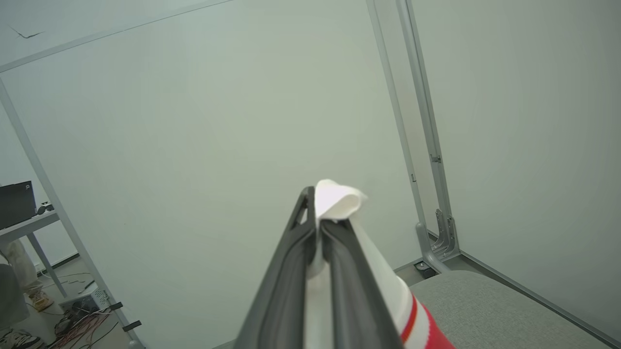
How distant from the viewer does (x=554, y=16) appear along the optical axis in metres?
0.438

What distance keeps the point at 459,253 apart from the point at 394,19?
923 mm

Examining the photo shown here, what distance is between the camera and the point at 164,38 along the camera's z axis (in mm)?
713

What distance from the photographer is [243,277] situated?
2.917ft

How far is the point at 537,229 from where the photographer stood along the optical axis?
61.6 cm

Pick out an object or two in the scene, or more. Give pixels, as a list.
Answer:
- desk [29,226]
- dark screen [17,204]

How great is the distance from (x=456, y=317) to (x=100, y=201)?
3.307 ft

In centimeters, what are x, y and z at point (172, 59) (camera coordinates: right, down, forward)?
(-42.3, -35.6, 72.7)

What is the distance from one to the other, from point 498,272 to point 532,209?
0.304 metres

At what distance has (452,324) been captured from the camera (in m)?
0.410

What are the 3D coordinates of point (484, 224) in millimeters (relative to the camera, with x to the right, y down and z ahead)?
(585, 165, 792)

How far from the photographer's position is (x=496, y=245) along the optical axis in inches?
30.28

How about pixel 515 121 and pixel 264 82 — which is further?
pixel 264 82

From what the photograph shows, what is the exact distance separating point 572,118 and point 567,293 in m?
0.446

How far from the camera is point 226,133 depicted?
792mm

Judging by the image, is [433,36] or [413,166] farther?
[413,166]

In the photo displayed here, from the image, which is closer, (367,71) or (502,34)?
(502,34)

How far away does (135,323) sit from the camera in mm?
831
